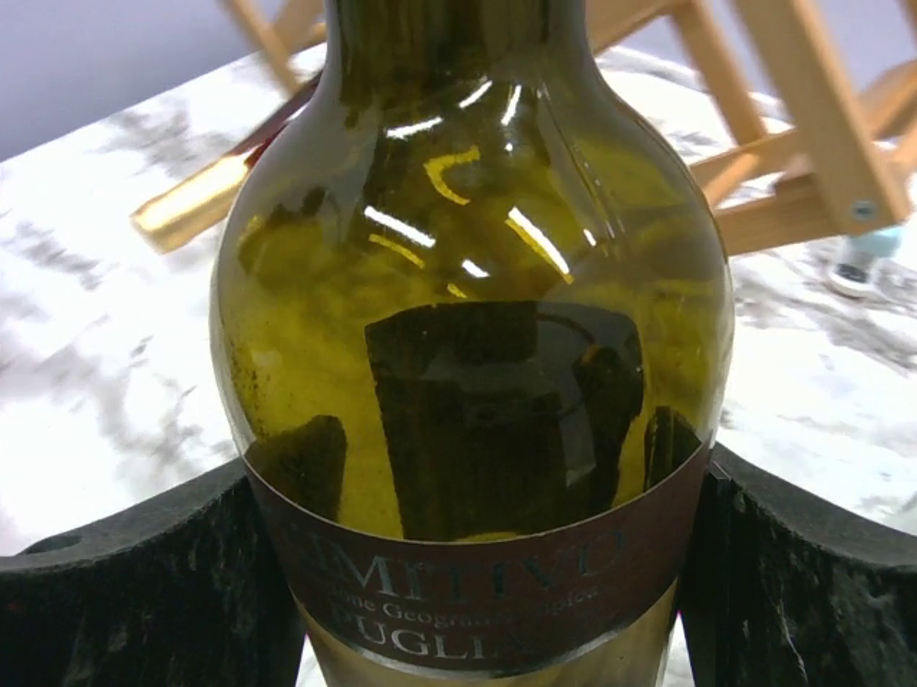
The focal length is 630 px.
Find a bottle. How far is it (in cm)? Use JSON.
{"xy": [474, 300], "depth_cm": 6.5}
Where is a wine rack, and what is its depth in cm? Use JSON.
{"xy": [841, 175], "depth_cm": 21.5}
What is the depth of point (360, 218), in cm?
6.7
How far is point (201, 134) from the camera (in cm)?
50.4
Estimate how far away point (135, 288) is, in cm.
39.0
